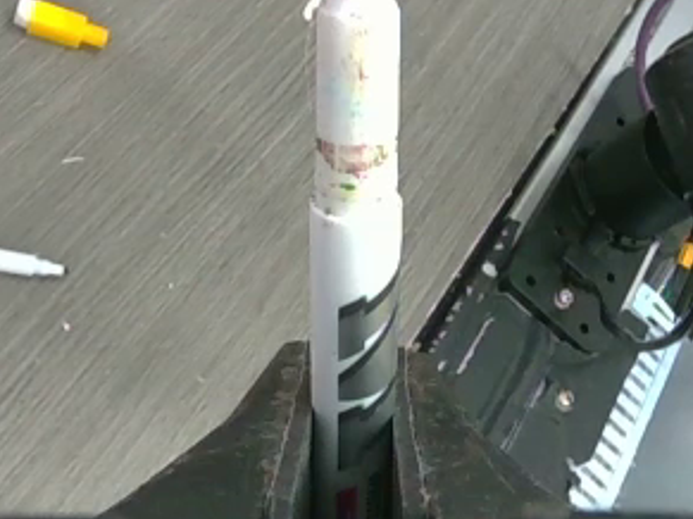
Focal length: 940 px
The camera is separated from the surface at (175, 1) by 18.5 in.
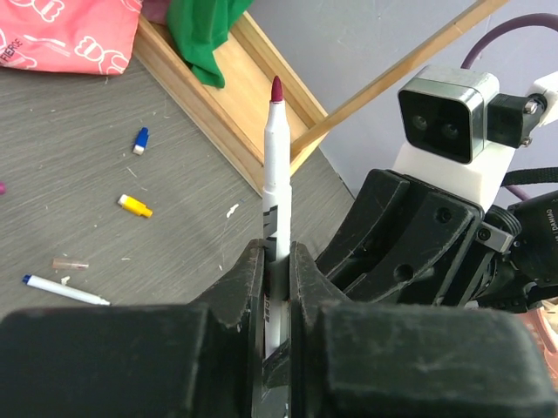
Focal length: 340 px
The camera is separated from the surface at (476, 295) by 8.2 in.
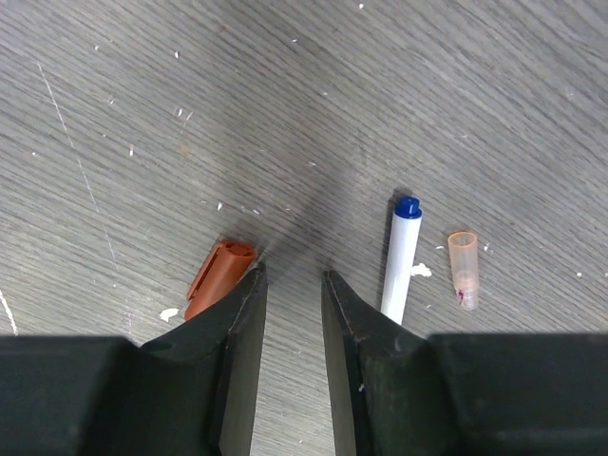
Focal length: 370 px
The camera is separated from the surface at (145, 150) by 4.9 in.
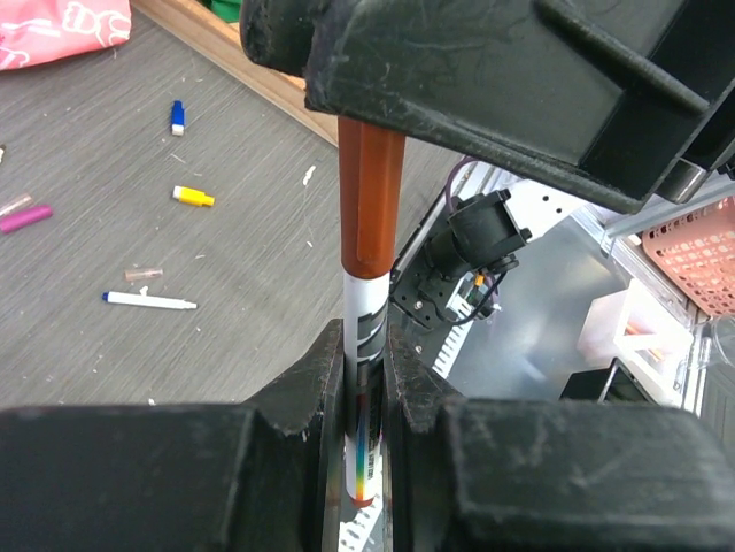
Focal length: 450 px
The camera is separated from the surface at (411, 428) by 2.4 in.
